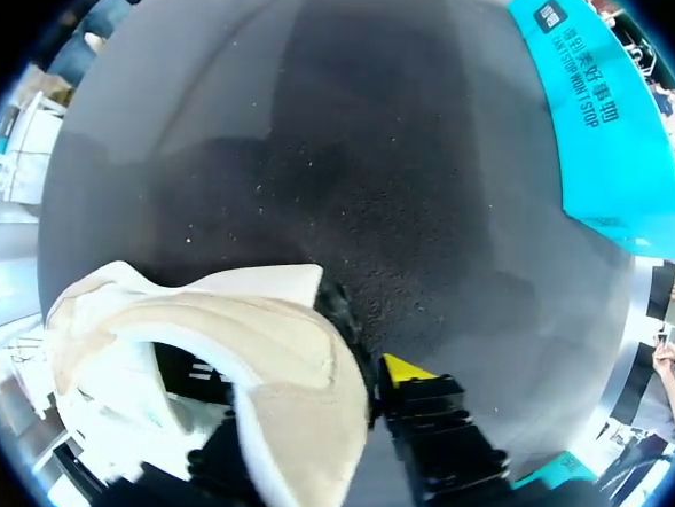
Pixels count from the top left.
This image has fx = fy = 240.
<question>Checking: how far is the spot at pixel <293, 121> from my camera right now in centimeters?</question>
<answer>14.1</answer>
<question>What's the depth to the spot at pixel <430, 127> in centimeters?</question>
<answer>14.5</answer>
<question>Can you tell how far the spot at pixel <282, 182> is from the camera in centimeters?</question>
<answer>14.2</answer>
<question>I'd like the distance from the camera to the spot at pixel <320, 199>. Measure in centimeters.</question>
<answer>14.3</answer>
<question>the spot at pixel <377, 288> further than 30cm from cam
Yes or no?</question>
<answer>no</answer>
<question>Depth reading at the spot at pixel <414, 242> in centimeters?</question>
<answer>14.7</answer>
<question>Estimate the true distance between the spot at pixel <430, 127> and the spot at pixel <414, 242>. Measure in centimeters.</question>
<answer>8.4</answer>
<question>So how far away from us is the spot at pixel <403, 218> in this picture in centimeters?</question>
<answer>14.6</answer>
